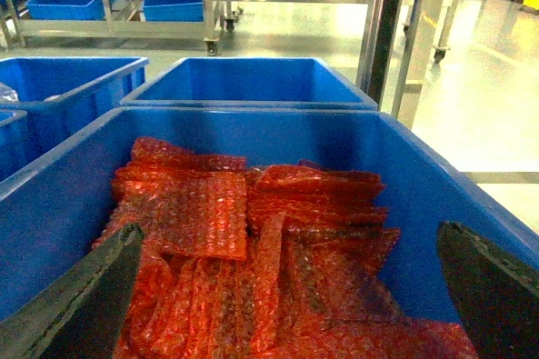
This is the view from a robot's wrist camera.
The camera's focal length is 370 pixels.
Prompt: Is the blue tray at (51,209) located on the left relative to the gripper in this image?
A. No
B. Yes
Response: B

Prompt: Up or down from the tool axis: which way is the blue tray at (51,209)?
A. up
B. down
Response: B

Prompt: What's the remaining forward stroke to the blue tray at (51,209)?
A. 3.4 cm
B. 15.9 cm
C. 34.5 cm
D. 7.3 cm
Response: B

